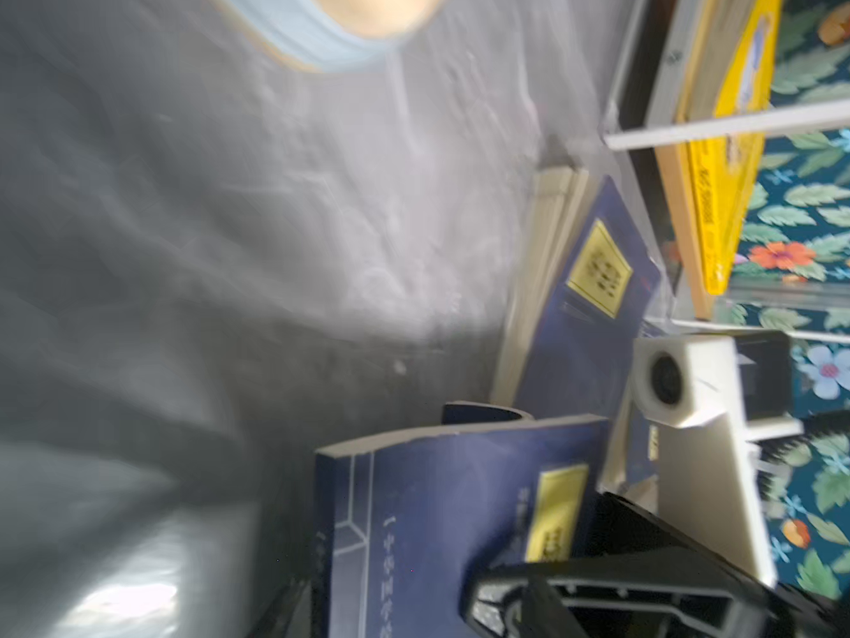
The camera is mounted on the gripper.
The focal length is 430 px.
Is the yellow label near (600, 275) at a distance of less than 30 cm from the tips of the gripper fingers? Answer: Yes.
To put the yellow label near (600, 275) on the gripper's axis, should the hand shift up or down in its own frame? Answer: up
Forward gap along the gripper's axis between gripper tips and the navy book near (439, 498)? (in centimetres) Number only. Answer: 2.8
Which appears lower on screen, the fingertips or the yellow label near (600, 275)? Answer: The fingertips.
